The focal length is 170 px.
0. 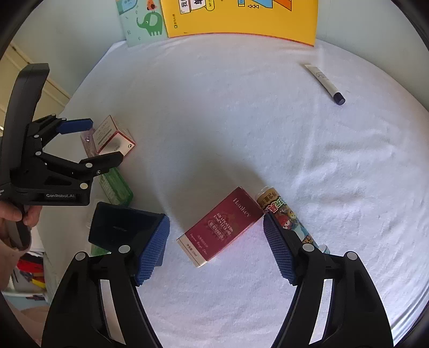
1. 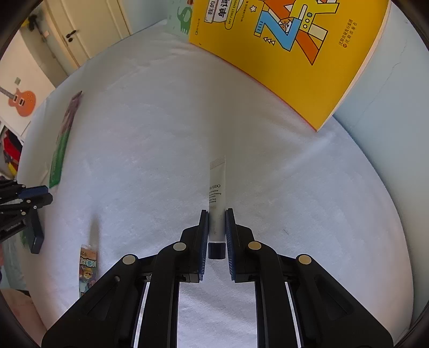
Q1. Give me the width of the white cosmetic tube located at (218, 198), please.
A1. About 1.3 centimeters.

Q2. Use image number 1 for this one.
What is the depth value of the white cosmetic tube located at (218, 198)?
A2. About 12.7 centimeters.

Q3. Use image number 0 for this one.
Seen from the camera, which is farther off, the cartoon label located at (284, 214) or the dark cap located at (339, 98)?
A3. The dark cap.

